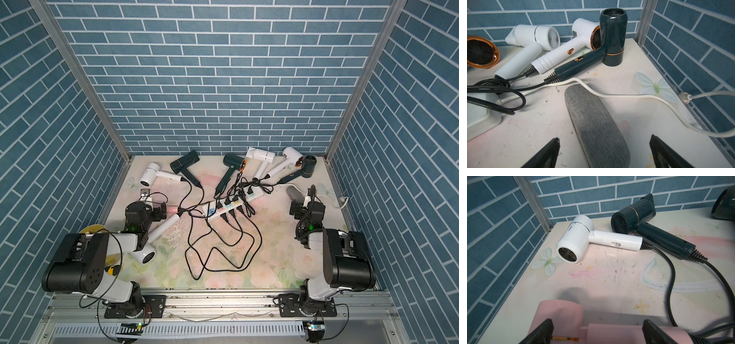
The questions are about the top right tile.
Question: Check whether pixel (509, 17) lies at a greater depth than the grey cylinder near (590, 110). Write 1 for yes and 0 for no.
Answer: 1

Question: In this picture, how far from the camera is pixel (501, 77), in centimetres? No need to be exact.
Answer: 22 centimetres

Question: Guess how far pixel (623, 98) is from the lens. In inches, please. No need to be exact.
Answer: 8 inches

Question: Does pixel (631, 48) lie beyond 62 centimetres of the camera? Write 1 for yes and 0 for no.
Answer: 0

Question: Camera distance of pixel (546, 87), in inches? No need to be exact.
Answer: 9 inches

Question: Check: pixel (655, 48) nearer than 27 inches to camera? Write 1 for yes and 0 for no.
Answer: 1

